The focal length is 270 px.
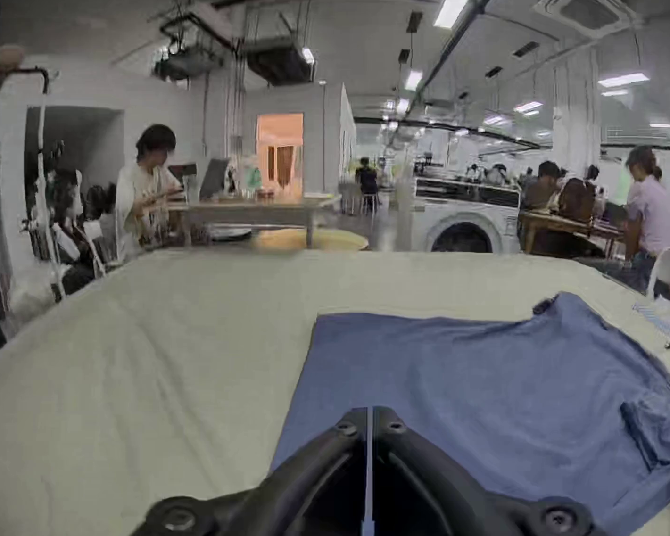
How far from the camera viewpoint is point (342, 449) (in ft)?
0.24

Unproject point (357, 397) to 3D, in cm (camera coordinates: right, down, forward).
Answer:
(2.6, 16.1, 30.7)

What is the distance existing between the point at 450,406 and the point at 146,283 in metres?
0.80

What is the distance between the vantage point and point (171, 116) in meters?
4.24

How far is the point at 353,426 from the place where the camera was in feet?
0.28

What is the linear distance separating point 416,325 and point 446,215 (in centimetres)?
96.6

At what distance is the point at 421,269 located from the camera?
0.79 meters

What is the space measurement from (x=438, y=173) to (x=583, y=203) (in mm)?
918

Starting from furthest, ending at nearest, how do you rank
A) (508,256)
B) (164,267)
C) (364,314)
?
(508,256), (164,267), (364,314)

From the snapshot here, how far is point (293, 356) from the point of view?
0.39 metres

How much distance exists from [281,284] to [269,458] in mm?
478

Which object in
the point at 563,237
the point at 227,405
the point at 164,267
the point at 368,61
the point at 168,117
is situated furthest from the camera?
the point at 368,61

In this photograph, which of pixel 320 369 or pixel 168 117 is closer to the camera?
pixel 320 369

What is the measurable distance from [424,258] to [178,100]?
19.812ft

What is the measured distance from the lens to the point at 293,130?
5.76m

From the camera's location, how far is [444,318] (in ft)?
1.52

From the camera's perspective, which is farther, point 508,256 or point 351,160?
point 351,160

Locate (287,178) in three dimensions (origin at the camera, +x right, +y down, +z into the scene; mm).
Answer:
(-1141, -2117, 6153)

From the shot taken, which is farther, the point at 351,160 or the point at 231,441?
the point at 351,160

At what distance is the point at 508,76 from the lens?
5437mm

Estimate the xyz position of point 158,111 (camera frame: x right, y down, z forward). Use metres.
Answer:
(-3.407, -2.992, 3.895)

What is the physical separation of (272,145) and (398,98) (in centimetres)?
368.3

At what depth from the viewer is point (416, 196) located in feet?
4.08
